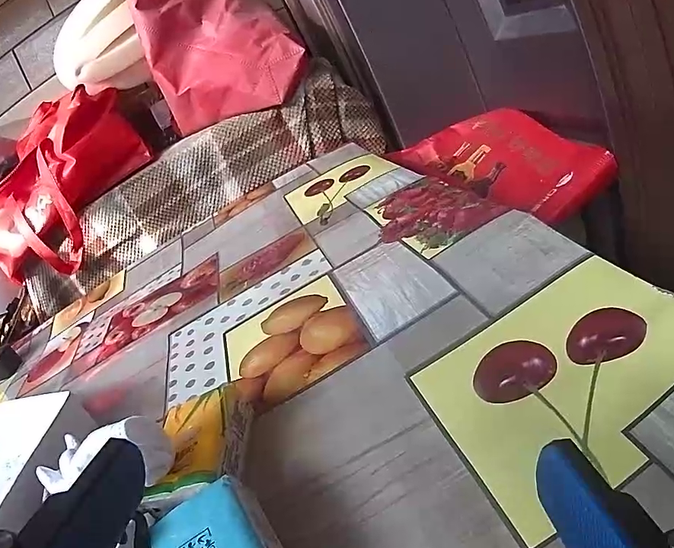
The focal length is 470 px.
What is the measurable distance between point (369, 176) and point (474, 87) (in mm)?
403

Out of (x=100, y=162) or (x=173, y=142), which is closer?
(x=100, y=162)

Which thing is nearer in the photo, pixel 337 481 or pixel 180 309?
pixel 337 481

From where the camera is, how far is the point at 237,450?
230 mm

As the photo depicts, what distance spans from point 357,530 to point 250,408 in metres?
0.115

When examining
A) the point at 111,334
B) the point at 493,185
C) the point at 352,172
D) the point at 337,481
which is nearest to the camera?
the point at 337,481

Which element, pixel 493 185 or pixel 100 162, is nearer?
pixel 493 185

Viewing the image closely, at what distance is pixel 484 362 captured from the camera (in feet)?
0.718

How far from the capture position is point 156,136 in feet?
2.884

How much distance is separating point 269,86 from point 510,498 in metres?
0.695

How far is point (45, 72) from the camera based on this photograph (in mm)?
940

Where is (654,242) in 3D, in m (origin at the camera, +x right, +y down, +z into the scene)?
(0.271, -0.031, 0.335)

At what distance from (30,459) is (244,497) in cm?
19.0

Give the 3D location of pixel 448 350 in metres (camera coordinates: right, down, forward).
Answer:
(0.058, 0.040, 0.240)

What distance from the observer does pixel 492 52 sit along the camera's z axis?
0.683m

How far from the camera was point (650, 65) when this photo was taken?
250 mm

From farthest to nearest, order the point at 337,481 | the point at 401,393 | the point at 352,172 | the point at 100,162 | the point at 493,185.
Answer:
the point at 100,162 > the point at 493,185 > the point at 352,172 > the point at 401,393 > the point at 337,481

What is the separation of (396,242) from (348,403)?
161 mm

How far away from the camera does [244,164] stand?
77.2 cm

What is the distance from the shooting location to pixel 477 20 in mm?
666

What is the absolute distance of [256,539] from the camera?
0.507 ft

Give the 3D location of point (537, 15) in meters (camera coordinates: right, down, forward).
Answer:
(0.267, -0.353, 0.524)

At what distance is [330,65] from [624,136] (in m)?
0.559
